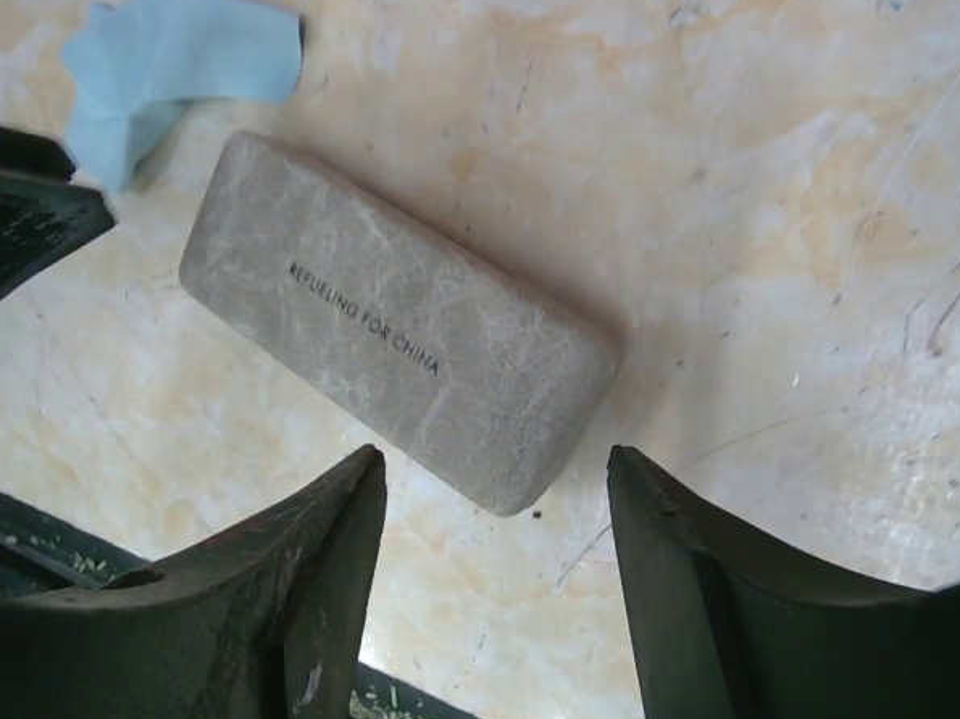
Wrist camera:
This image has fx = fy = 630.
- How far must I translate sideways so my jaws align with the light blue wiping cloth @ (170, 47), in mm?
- 131 millimetres left
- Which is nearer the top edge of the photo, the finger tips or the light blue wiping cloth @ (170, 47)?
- the light blue wiping cloth @ (170, 47)
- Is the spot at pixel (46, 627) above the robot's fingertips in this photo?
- no
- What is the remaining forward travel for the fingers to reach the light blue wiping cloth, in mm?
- 174 millimetres
